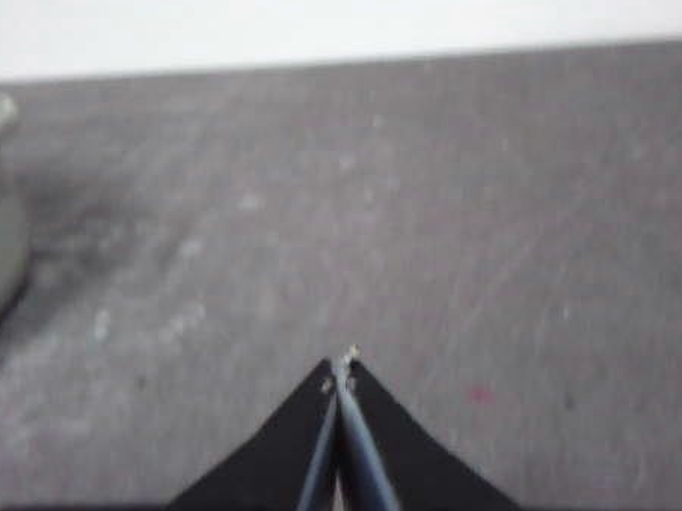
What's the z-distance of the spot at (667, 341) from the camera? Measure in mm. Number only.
314

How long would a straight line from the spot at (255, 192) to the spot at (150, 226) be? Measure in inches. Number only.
3.1

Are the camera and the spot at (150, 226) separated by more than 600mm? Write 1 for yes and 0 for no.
0

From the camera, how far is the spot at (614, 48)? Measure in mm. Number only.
686

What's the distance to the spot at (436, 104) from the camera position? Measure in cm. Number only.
60.2

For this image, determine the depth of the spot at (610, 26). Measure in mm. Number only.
701

